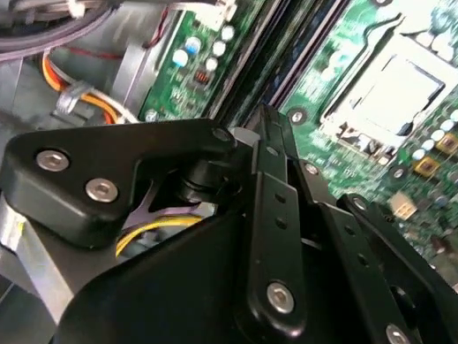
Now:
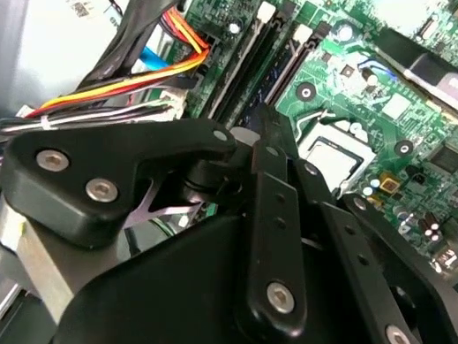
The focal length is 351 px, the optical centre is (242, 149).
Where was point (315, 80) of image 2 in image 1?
out of view
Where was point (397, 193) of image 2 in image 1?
out of view
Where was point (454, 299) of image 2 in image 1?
on the gripper
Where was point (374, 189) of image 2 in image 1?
[454, 124]
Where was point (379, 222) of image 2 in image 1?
on the gripper
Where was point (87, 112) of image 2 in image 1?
out of view
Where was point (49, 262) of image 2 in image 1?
on the gripper
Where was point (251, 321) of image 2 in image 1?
on the gripper
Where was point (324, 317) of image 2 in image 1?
on the gripper
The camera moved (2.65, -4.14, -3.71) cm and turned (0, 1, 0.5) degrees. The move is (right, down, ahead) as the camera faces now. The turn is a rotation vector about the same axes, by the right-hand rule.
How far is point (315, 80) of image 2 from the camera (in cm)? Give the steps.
In image 1: out of view, so can't triangulate
Depth by eye: about 20.2 cm
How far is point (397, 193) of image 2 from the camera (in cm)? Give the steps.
In image 1: out of view, so can't triangulate
Depth by eye: about 24.0 cm
